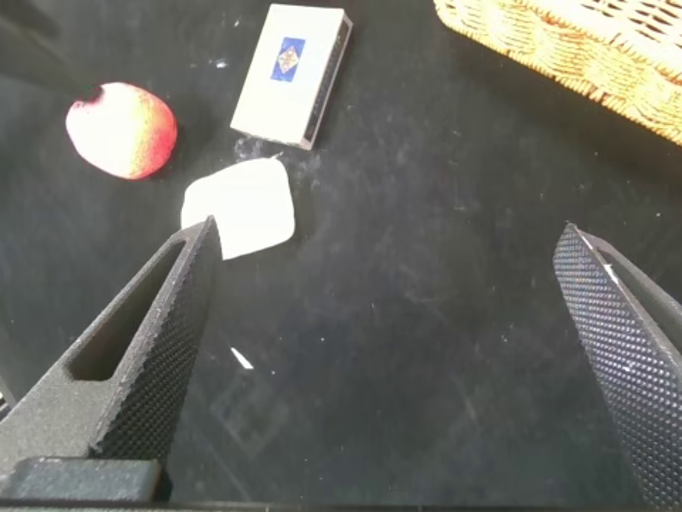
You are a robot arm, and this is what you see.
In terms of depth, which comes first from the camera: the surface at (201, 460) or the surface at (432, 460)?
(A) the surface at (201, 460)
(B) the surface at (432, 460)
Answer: B
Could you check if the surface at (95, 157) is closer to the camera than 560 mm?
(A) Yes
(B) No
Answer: A
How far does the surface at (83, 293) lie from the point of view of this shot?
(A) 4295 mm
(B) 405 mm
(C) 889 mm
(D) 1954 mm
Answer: B
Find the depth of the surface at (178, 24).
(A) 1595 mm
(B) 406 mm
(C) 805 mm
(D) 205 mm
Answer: B
